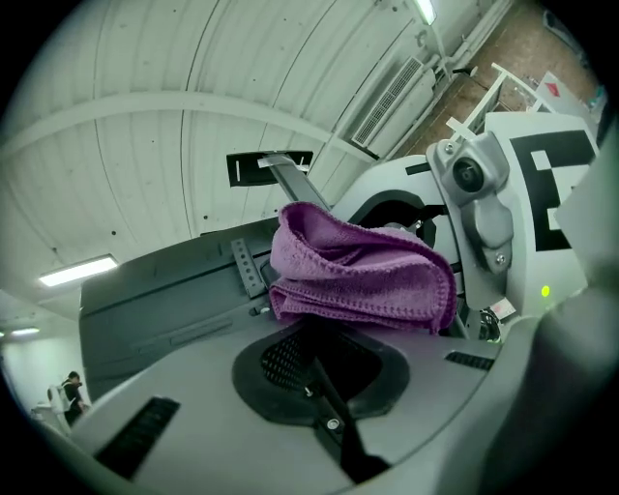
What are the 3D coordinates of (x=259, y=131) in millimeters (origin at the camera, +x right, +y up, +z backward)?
(-491, 1032, -1129)

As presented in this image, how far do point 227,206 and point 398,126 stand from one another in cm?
244.7

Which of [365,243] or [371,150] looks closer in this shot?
[365,243]

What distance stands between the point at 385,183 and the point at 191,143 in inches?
60.22

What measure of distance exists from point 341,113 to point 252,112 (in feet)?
3.366

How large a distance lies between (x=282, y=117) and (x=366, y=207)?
55.68 inches

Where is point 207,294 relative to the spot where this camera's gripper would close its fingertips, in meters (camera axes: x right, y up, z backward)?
(-0.194, -0.039, -0.109)

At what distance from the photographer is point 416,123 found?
142.0 centimetres

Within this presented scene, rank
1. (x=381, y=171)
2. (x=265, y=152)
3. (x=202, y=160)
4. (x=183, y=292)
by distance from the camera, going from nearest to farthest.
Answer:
1. (x=381, y=171)
2. (x=183, y=292)
3. (x=265, y=152)
4. (x=202, y=160)

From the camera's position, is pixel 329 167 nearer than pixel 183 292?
No

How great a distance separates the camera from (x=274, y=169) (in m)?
0.313

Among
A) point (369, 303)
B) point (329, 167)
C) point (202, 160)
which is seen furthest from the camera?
point (329, 167)

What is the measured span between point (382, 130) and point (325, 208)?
192.9cm

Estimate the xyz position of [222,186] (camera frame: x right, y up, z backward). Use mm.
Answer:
(-978, 619, -1398)

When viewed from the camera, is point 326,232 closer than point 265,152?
Yes

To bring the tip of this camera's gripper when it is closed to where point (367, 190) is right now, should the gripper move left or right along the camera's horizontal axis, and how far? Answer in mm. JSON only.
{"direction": "right", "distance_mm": 29}

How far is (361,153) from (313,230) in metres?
2.227

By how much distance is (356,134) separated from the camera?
1458mm

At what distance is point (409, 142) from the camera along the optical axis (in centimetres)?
166.2

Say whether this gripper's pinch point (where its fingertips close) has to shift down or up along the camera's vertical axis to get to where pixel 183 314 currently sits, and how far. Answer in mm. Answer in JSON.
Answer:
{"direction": "down", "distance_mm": 68}

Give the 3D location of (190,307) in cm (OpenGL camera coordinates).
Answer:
(-20.7, -11.1, -19.3)

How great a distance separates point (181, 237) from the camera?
1.568 m

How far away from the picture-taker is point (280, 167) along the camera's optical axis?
31.6 cm

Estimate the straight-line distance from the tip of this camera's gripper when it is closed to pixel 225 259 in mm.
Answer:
250

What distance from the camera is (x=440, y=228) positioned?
6.9 cm

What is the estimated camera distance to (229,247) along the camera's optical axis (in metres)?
0.300

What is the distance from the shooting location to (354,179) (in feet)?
8.321
